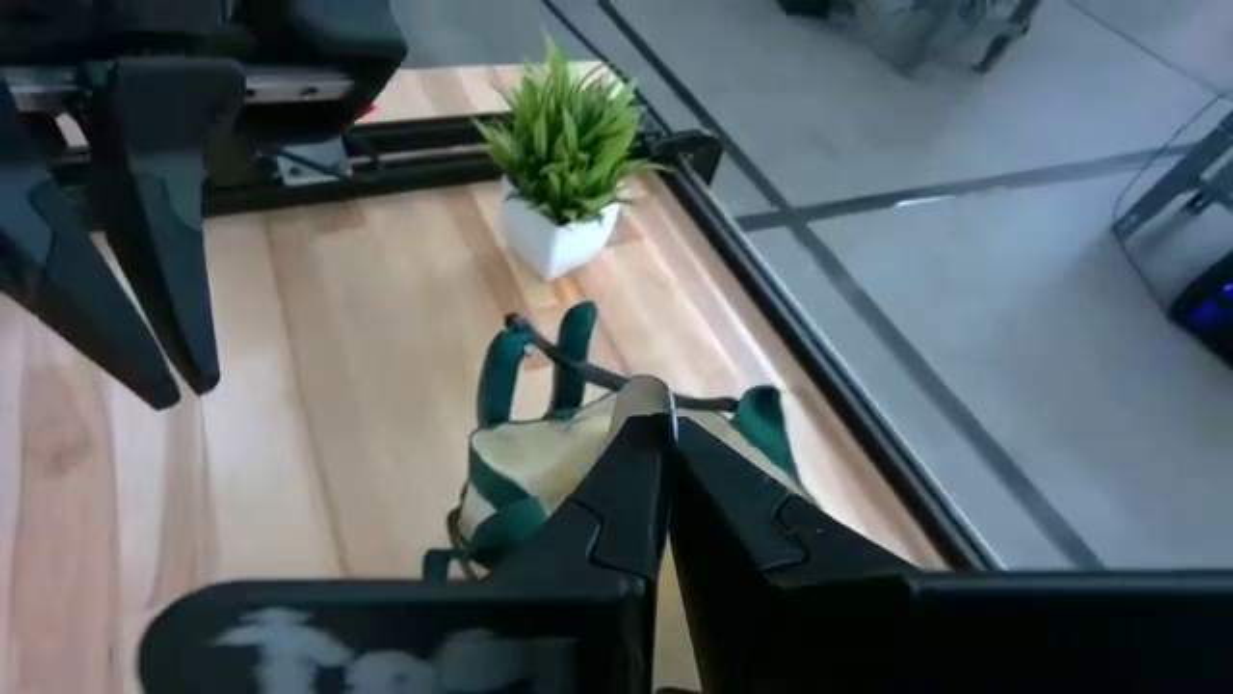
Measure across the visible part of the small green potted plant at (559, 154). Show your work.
True size ≈ 14.1 cm
Opposite edges: (508, 239), (608, 74)
Size in pixels = √((608 − 508)² + (239 − 74)²) = 193 px
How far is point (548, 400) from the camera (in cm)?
42.6
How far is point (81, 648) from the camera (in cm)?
28.7
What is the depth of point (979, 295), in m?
2.023
